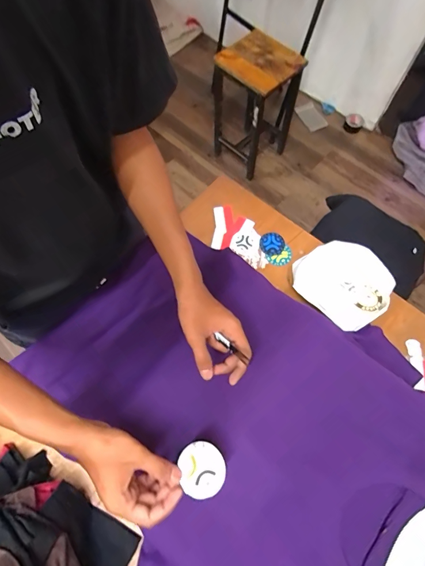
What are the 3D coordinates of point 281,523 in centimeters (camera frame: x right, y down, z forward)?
(9.9, 34.4, 46.5)

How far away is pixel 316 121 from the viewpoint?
1.96 meters

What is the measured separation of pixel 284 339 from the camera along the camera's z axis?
1.912ft

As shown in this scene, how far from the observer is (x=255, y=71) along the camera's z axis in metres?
1.29

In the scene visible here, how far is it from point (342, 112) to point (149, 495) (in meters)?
2.10

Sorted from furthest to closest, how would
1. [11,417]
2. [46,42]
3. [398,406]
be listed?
1. [398,406]
2. [11,417]
3. [46,42]

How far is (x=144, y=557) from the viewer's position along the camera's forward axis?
52.2 centimetres

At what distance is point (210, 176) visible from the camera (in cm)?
179.7

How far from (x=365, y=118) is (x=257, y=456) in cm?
196.7

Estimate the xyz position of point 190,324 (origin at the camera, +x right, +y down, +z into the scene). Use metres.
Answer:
(-0.030, 0.056, 0.447)

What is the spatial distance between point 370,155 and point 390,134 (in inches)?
6.69

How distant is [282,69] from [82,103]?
4.254 feet

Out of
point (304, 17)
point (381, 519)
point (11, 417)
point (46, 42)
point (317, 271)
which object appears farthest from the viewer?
point (304, 17)

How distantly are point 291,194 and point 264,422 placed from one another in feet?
4.83

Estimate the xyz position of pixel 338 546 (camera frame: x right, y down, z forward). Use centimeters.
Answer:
(17.3, 36.3, 44.8)

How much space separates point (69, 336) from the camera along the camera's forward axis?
2.357ft

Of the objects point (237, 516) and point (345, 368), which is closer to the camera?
point (237, 516)

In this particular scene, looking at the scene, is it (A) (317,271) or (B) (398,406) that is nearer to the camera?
(B) (398,406)

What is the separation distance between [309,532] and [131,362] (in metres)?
0.45

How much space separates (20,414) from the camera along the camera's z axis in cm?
38.1

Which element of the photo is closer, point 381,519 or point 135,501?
point 135,501

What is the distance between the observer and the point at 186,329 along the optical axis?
0.45m

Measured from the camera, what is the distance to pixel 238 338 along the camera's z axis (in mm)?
456
